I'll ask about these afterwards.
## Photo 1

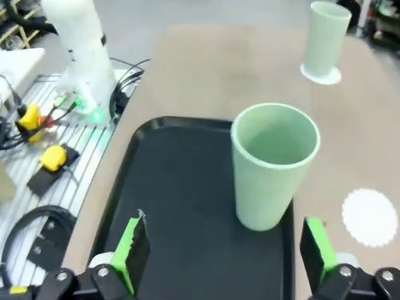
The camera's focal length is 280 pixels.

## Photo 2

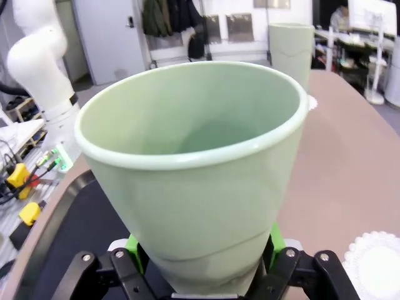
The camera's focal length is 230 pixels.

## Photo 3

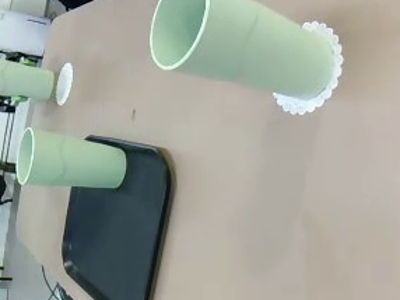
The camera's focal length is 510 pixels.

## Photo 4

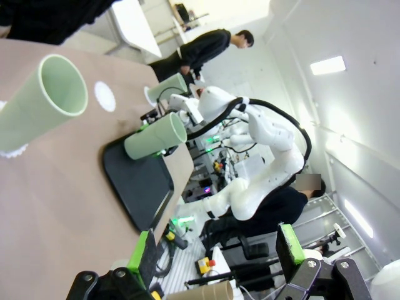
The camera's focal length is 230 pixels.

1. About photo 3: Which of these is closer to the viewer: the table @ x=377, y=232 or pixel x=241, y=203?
the table @ x=377, y=232
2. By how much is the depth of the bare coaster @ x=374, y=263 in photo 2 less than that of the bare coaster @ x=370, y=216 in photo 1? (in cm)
20.4 cm
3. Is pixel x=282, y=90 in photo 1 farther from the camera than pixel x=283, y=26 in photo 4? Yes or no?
no
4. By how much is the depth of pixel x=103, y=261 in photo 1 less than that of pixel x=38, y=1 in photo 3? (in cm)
432.5 cm
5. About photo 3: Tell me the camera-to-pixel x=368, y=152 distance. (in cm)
~43.3 cm
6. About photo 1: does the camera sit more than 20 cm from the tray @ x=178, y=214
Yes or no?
yes
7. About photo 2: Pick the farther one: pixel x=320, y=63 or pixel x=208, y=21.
pixel x=208, y=21
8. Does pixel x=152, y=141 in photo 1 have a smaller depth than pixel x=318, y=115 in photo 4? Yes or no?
yes
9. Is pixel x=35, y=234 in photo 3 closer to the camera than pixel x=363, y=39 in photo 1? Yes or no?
yes
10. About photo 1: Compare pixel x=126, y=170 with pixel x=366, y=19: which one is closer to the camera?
pixel x=126, y=170
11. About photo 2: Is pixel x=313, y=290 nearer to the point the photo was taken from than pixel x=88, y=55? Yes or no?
yes
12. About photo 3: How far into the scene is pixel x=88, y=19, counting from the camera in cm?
~105.5 cm
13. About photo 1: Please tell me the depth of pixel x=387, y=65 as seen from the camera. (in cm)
~208.7 cm
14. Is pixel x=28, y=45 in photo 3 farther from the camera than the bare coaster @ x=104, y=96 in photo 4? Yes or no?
yes
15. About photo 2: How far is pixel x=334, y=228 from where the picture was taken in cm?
~20.5 cm
